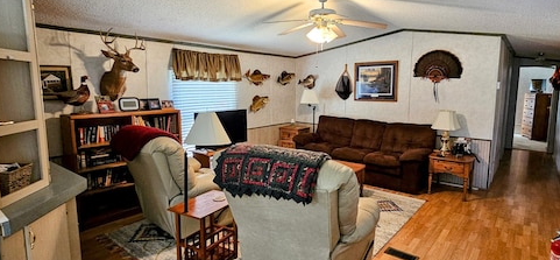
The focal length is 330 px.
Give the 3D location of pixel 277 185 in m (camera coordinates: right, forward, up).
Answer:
(-0.01, 1.97, -0.33)

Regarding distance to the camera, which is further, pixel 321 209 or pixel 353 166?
pixel 353 166

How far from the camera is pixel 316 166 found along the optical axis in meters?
1.92

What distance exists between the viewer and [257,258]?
2.39 meters

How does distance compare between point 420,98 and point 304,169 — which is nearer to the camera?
point 304,169

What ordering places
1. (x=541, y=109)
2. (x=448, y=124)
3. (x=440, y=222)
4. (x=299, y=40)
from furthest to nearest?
(x=541, y=109)
(x=299, y=40)
(x=448, y=124)
(x=440, y=222)

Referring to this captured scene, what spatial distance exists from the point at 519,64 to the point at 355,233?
7.18m

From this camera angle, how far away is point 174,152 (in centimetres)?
298

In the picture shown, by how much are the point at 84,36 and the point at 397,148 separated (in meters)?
4.45

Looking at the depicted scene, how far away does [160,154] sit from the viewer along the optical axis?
295cm

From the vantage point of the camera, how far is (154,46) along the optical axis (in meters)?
4.49

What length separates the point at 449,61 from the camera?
472 cm

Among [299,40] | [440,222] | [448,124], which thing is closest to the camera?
[440,222]

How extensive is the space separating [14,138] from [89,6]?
1.64 meters

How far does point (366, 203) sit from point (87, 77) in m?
3.36

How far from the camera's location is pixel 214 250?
2934 mm

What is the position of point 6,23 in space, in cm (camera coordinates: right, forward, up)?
(-144, 182, 56)

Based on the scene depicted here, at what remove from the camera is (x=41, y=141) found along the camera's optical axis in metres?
1.99

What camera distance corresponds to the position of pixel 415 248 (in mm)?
3046

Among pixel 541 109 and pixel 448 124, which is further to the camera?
pixel 541 109

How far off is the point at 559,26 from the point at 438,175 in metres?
2.52

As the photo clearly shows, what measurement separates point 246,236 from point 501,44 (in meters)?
4.28

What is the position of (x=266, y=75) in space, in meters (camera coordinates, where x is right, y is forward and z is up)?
(-0.24, 6.12, 1.02)
